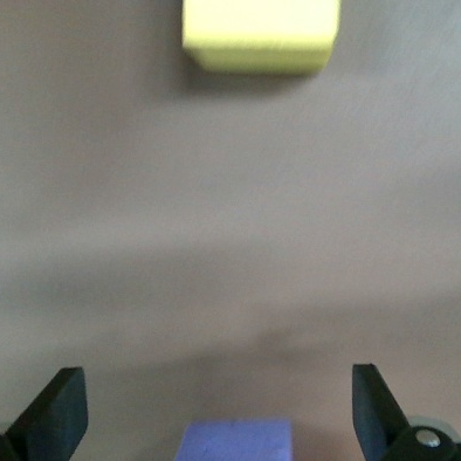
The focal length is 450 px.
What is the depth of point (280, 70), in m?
0.23
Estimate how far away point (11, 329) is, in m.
0.26
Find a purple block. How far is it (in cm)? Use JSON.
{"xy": [231, 452], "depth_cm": 21.9}
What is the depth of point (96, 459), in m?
0.26
